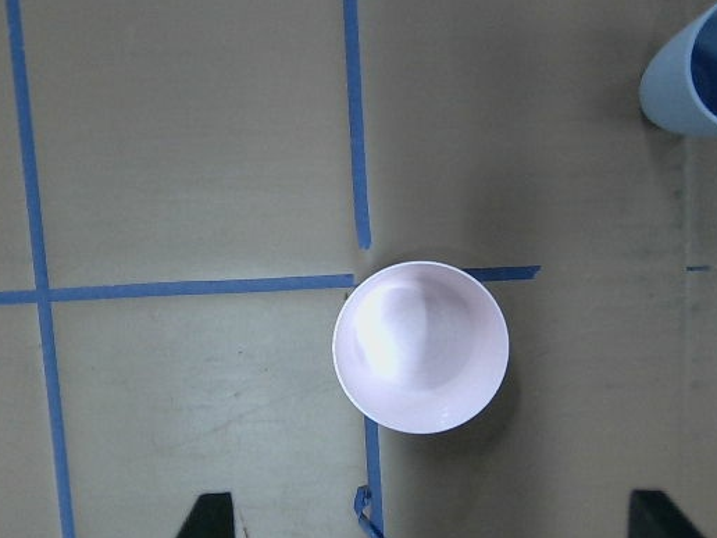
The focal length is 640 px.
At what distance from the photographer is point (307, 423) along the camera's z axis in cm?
49.0

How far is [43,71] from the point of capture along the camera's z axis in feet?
1.531

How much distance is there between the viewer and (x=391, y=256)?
0.472 metres

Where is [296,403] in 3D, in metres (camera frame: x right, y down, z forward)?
(-0.046, 0.102, 0.489)

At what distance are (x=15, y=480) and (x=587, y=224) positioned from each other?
18.65 inches

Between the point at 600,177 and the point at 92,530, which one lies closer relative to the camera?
the point at 600,177

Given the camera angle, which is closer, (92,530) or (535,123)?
(535,123)

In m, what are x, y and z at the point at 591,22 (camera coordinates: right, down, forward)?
(0.164, -0.174, 0.445)

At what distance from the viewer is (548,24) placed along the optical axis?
0.446 metres

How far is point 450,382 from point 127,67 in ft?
1.069

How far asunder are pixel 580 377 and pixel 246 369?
9.85 inches

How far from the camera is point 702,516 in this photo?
0.485m

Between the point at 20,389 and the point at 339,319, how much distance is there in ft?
0.840

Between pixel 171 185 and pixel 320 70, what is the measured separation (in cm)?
13.6

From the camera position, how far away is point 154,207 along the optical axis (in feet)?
1.559

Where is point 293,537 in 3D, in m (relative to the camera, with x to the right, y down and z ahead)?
(-0.050, 0.208, 0.502)

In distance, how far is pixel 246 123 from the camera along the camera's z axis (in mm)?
465

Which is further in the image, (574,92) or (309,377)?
(309,377)

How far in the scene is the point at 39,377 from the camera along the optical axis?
495 mm

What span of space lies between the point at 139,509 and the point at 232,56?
0.349 meters

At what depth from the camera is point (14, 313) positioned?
1.606 feet
